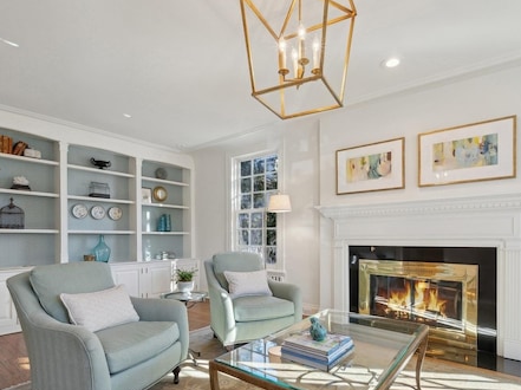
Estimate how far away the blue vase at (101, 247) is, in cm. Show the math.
Endpoints: (102, 235), (102, 262)
True size ≈ 38.7 cm
Size in the image = 262 − 235 = 27 px
Focal length ≈ 310 px
Distance from the camera = focal length × true size ÷ size in the image = 310 × 38.7 ÷ 27 = 444.3 cm
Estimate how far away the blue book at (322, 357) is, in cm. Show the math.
Endpoints: (280, 353), (352, 350)
True size ≈ 36.7 cm
Size in the image = √((352 − 280)² + (353 − 350)²) = 72 px
Distance from the camera = focal length × true size ÷ size in the image = 310 × 36.7 ÷ 72 = 158.0 cm
